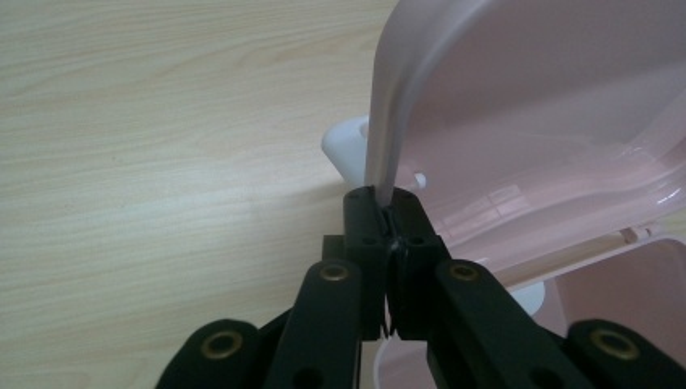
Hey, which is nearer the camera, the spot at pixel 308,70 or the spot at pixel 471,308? The spot at pixel 471,308.
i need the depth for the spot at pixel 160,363 28.3cm.
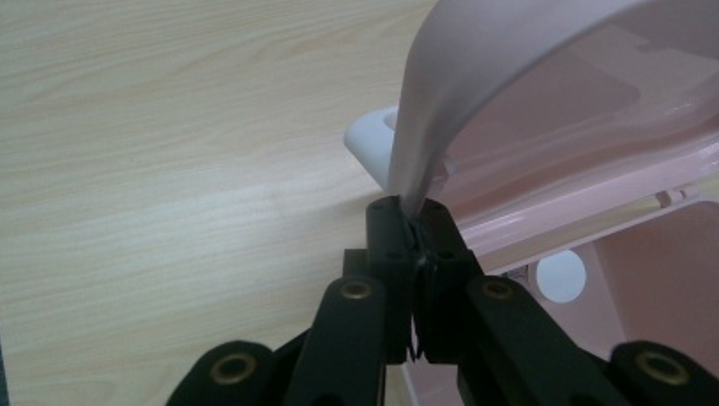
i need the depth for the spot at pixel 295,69 33.0cm.
